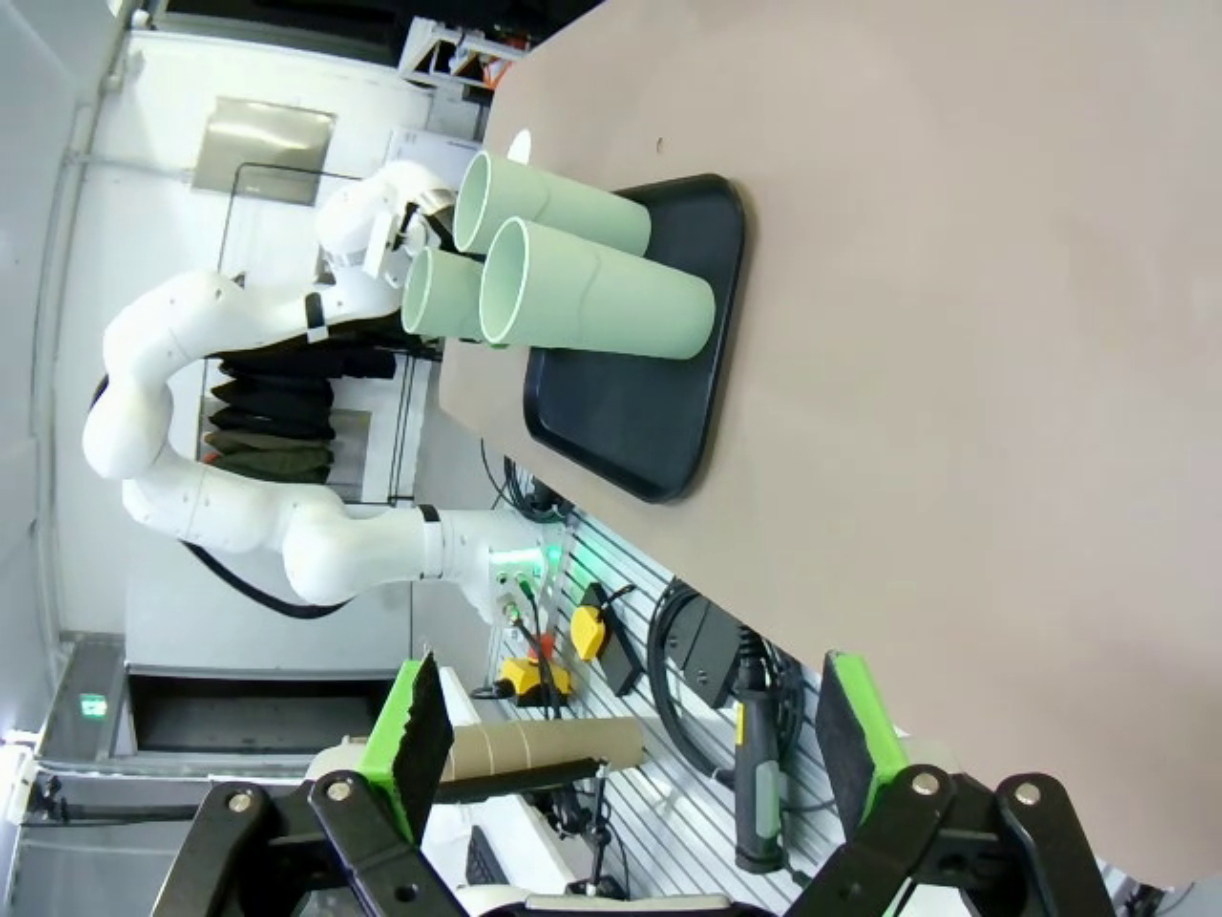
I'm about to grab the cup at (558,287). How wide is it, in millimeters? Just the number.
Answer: 73
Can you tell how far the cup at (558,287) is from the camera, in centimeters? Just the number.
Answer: 43
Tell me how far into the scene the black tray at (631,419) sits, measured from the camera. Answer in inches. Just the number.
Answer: 24
